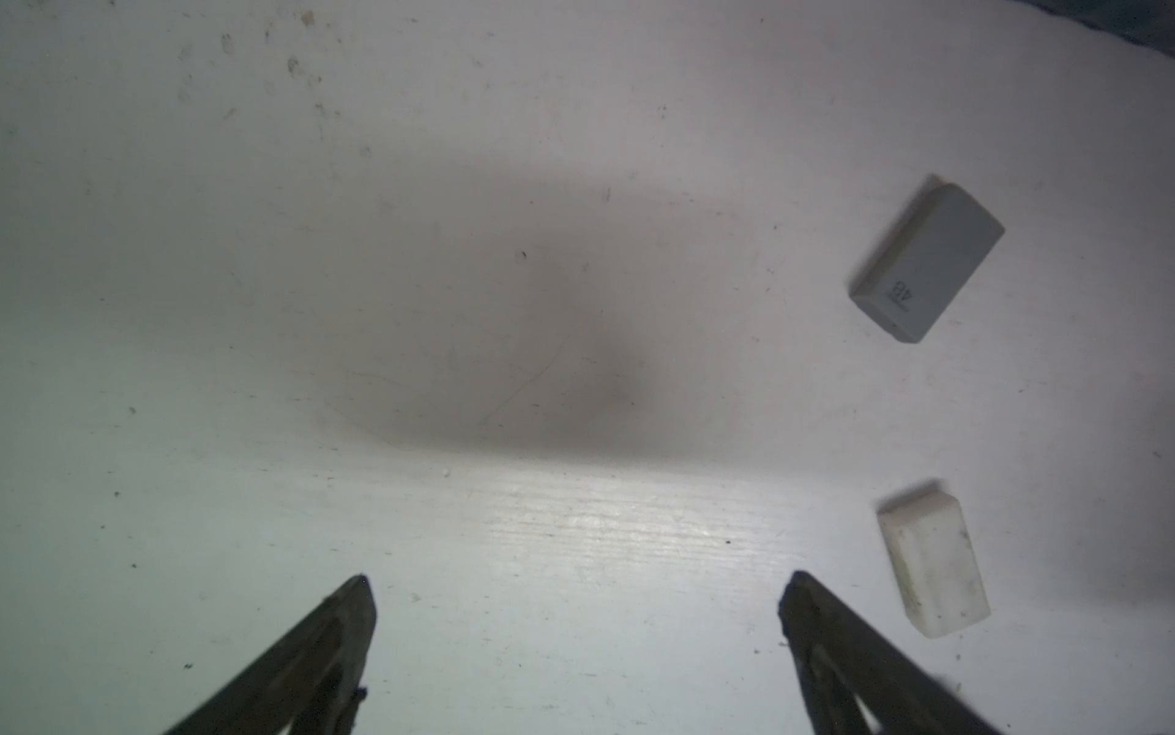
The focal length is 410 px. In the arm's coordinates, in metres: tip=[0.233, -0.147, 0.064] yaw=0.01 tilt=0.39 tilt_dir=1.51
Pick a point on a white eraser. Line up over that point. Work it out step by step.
White eraser: at (932, 566)
Where the gripper would land: (578, 497)
Offset right in the image ≈ 0.126 m
Offset up in the image ≈ -0.022 m
Image right, in the arm's axes = (cos(yaw), sin(yaw)) = (cos(0.01), sin(0.01)) = (1.000, 0.010)
Image up, in the arm's axes = (-sin(yaw), cos(yaw)) = (-0.010, 1.000)
Move = offset right × image right + offset up × image up = 0.126 × (1.000, 0.010) + (-0.022) × (-0.010, 1.000) = (0.126, -0.021) m
Target = tip + move = (0.233, -0.147) + (0.126, -0.021) = (0.359, -0.168) m
Distance to move = √(0.126² + (-0.021)²) = 0.128 m
Lined up before the move (within 0.02 m)? 0.128 ≥ 0.02, so no
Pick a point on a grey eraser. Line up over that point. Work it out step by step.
Grey eraser: at (925, 264)
Where the gripper would land: (578, 497)
Offset right in the image ≈ 0.115 m
Offset up in the image ≈ 0.076 m
Image right, in the arm's axes = (cos(yaw), sin(yaw)) = (cos(0.01), sin(0.01)) = (1.000, 0.010)
Image up, in the arm's axes = (-sin(yaw), cos(yaw)) = (-0.010, 1.000)
Move = offset right × image right + offset up × image up = 0.115 × (1.000, 0.010) + 0.076 × (-0.010, 1.000) = (0.114, 0.077) m
Target = tip + move = (0.233, -0.147) + (0.114, 0.077) = (0.347, -0.070) m
Distance to move = √(0.114² + 0.077²) = 0.138 m
Lined up before the move (within 0.02 m)? 0.138 ≥ 0.02, so no
